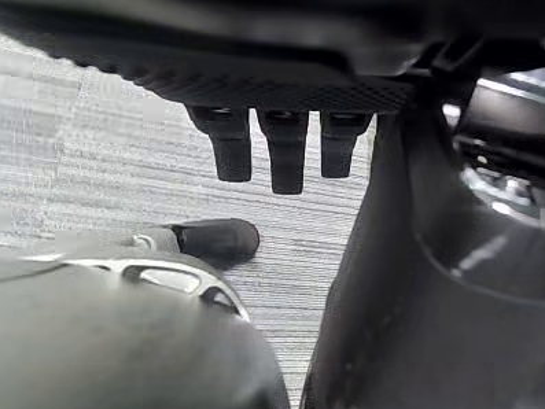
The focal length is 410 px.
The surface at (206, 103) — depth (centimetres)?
It's roughly 8.5 centimetres from the lens.

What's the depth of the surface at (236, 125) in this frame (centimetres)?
I'd estimate 12.1 centimetres.

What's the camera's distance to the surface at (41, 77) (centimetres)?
59.5 centimetres from the camera.

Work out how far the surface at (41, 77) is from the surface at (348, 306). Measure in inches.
It's about 24.8 inches.

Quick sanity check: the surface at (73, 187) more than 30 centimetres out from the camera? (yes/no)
yes

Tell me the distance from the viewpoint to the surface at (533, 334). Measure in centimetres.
5.9 centimetres or so.

